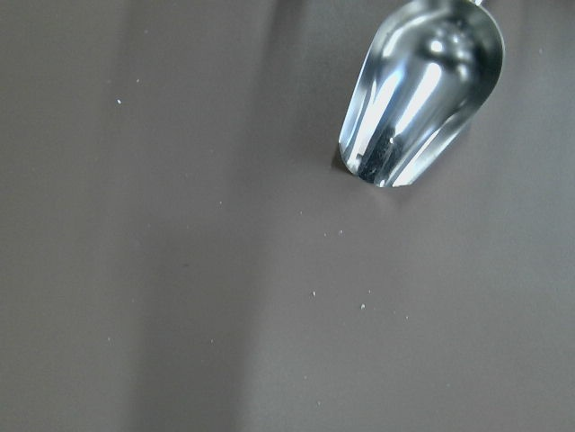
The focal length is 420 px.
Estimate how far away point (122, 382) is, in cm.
33.3
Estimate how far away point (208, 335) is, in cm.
33.4
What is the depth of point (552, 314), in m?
0.334
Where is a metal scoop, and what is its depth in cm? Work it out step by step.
Location: (434, 62)
Opposite edges: (365, 62), (472, 115)
Size in the image = sqrt((472 - 365)^2 + (115 - 62)^2) = 119 px
Physical size ≈ 9.1 cm
Distance = focal length * physical size / size in the image = 420 * 9.1 / 119 = 32.1 cm
